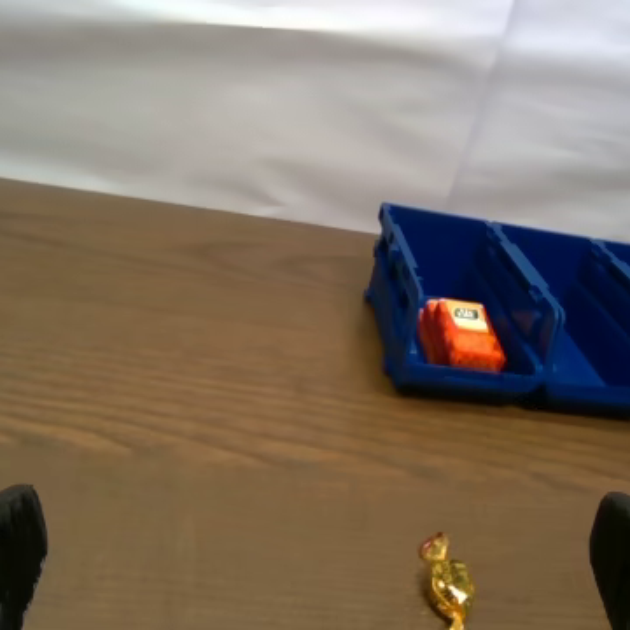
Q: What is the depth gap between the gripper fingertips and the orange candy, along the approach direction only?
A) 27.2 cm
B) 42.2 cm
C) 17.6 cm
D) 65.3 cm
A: A
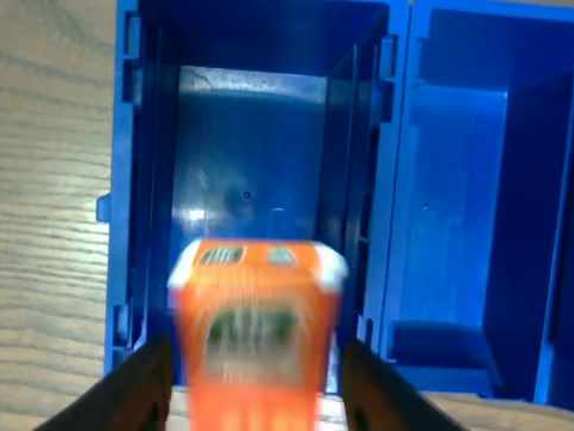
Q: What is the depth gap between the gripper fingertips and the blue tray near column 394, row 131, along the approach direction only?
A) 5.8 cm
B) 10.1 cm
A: A
